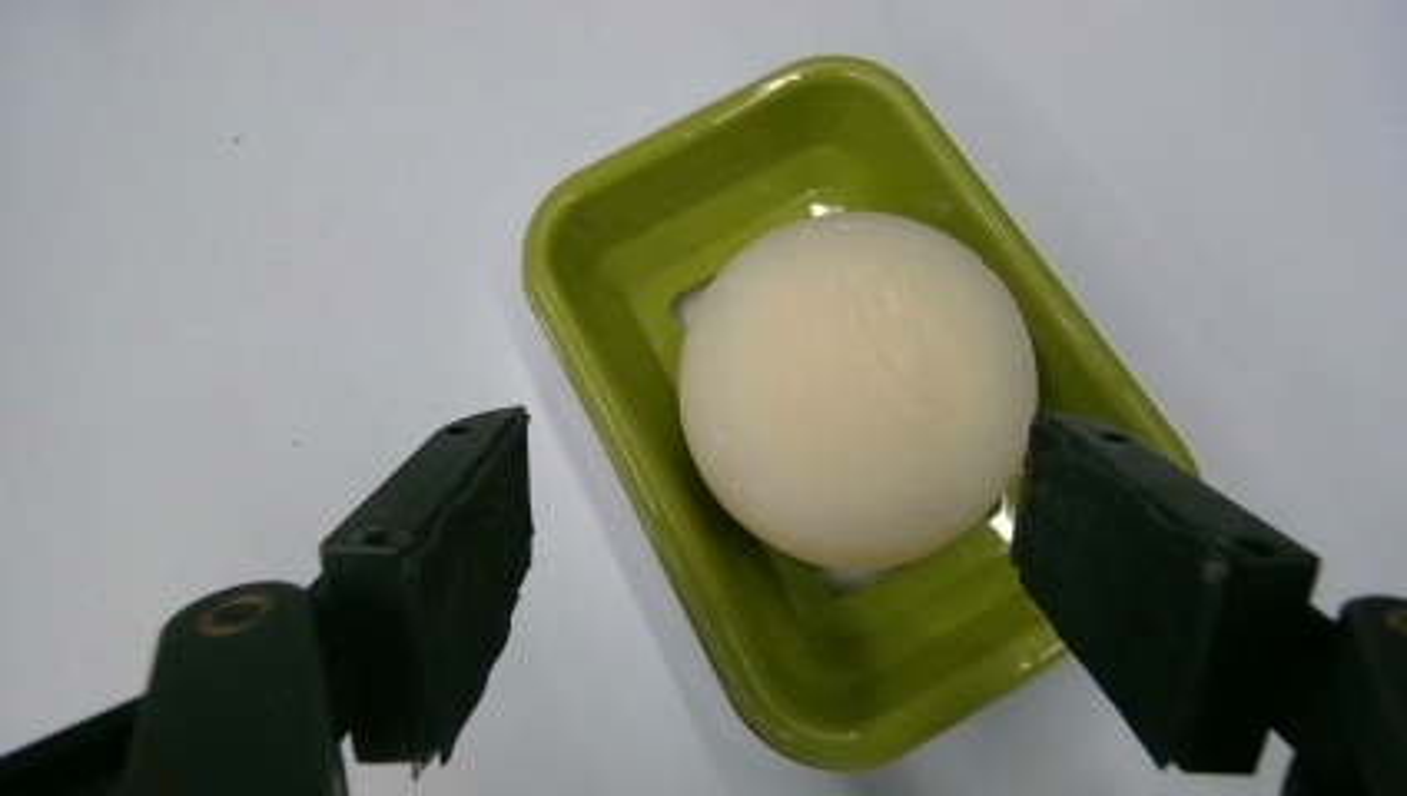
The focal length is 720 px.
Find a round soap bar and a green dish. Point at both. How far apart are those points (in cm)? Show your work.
Round soap bar: pixel (857, 359), depth: about 12.5 cm
Green dish: pixel (857, 668), depth: about 13.9 cm
Gap in the image plane: about 5.9 cm
Depth gap = 13.9 - 12.5 = 1.4 cm
Total distance = sqrt(gap in the image plane^2 + depth gap^2) = sqrt(5.9^2 + 1.4^2) = 6.1 cm
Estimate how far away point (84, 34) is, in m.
0.228
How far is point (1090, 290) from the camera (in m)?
0.174
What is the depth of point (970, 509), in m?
0.123
